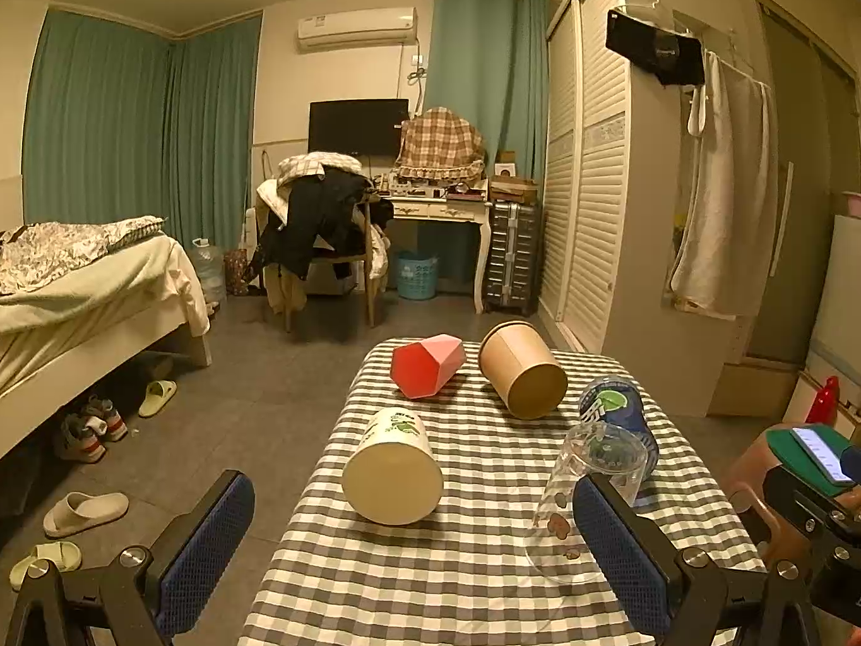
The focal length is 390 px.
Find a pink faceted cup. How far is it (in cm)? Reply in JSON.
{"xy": [428, 365], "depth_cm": 42.8}
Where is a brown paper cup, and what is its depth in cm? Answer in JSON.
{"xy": [522, 371], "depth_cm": 38.9}
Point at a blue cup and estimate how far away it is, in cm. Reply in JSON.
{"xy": [617, 412], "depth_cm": 31.1}
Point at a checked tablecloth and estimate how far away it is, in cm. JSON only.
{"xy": [428, 627], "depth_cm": 19.5}
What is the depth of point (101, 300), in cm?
89.9
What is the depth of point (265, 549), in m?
0.793
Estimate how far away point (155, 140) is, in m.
2.518
